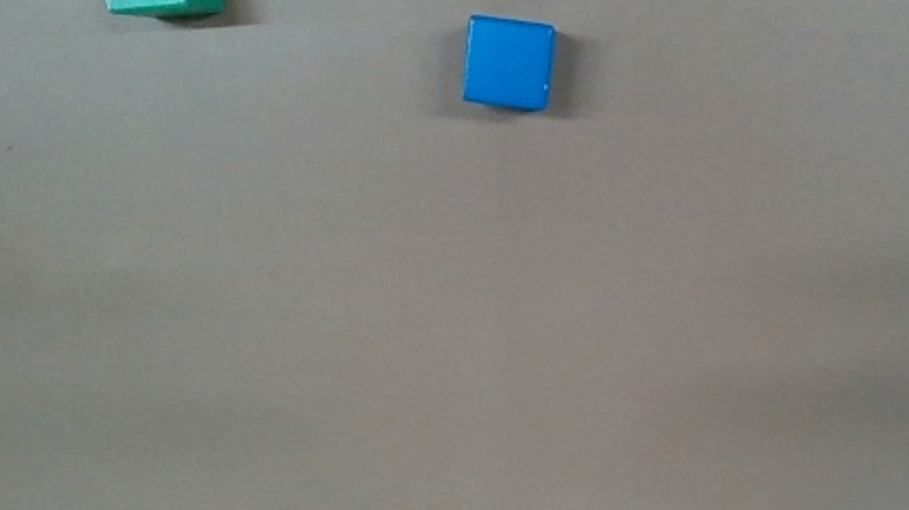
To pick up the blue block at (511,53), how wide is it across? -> About 5.0 centimeters, judging by the image.
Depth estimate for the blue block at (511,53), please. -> The depth is 48.0 centimeters.
